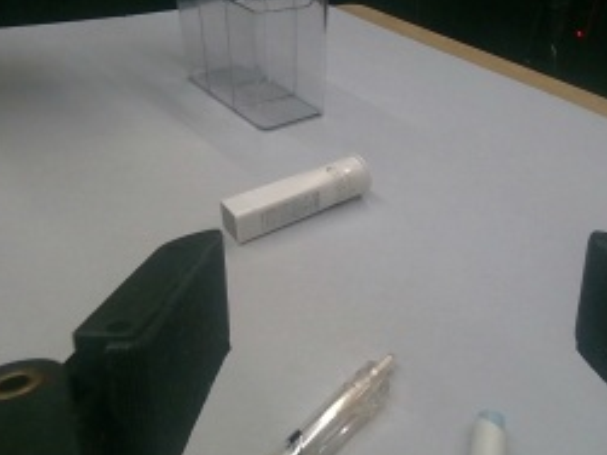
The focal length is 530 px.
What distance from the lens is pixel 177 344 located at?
0.075m

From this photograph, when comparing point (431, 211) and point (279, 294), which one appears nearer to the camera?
point (279, 294)

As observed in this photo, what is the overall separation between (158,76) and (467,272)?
1.094ft

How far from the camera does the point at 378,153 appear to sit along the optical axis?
0.378 m

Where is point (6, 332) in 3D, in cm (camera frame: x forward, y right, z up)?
(23.6, -12.7, -4.5)

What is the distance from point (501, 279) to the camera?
0.887 feet

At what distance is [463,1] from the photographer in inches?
61.69

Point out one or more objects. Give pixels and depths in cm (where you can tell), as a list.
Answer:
- clear pen (310,441)
- box (257,42): 36.1 cm
- tube (296,197): 29.4 cm

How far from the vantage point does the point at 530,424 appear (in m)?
0.201

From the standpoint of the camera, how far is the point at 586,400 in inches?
8.27

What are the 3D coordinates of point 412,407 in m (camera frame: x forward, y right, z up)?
(0.208, 0.044, -0.072)

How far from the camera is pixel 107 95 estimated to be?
43.9cm

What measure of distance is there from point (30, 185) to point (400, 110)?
27.9 cm

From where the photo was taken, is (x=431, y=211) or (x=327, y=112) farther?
(x=327, y=112)

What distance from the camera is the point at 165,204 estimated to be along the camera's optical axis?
1.040ft

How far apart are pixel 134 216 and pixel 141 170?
53 millimetres

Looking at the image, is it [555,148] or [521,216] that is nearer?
[521,216]

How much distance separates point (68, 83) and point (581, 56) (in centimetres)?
197.2
